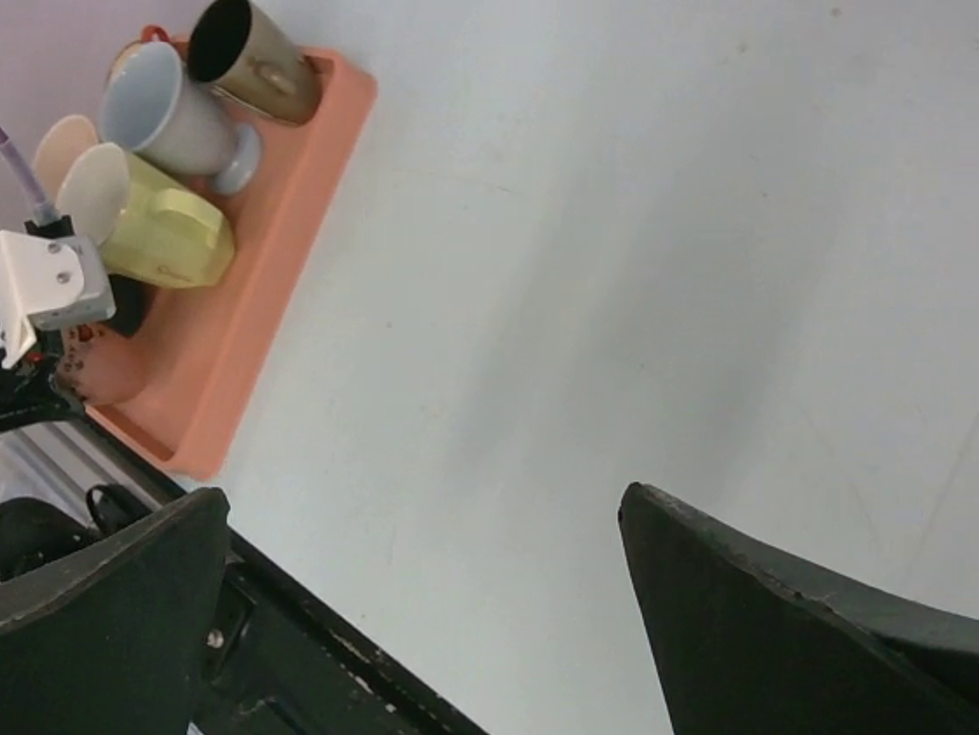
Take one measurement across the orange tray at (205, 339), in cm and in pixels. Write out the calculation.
True size ≈ 34.1 cm
Opposite edges: (147, 458), (331, 51)
Size in pixels = √((331 - 147)² + (458 - 51)²) = 447 px
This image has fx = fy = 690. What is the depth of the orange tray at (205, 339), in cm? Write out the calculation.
Distance from the camera = focal length · true size / size in pixels = 690 · 34.1 / 447 = 52.6 cm
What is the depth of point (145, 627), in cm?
10.6
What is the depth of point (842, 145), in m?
0.35
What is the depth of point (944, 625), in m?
0.07
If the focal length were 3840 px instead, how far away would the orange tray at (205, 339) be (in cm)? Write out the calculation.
Distance from the camera = focal length · true size / size in pixels = 3840 · 34.1 / 447 = 292.9 cm
